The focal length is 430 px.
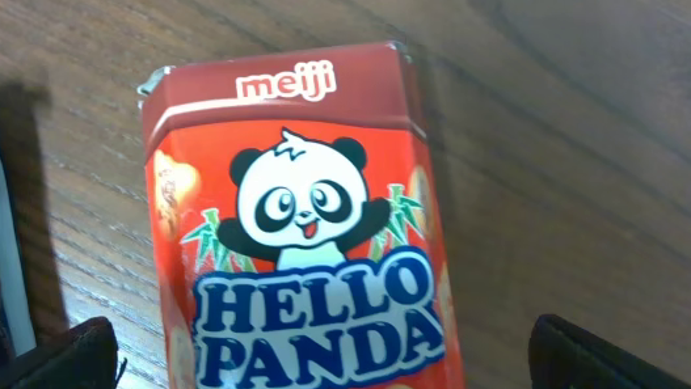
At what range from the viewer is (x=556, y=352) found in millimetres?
86

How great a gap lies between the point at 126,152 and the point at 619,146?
17.6 centimetres

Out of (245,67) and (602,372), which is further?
(245,67)

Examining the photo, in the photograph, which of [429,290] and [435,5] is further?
[435,5]

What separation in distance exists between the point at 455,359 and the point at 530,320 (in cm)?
6.0

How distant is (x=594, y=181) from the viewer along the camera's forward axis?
161mm

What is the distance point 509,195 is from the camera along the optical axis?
0.507 ft

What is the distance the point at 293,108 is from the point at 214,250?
3.8cm

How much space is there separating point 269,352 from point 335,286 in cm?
2.0

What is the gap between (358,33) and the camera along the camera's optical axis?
6.05 inches

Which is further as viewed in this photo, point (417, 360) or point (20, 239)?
point (20, 239)

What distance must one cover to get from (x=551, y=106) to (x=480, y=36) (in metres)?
0.037

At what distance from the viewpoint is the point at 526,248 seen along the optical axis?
15.3cm

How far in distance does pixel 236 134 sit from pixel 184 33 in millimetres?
67

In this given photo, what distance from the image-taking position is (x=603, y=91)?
6.58 inches

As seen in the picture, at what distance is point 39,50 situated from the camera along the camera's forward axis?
0.133 m

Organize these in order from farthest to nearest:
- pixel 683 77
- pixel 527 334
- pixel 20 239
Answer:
pixel 683 77, pixel 527 334, pixel 20 239

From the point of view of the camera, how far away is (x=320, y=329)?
9.4 cm

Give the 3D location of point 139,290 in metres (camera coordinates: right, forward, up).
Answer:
(-0.064, 0.129, -0.030)

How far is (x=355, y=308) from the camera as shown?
0.095 metres

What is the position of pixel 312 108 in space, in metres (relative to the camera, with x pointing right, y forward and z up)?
(-0.008, 0.102, 0.021)

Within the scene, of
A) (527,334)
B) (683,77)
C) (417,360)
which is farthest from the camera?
(683,77)

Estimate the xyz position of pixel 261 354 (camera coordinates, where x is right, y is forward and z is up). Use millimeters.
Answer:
(-18, 92, -35)
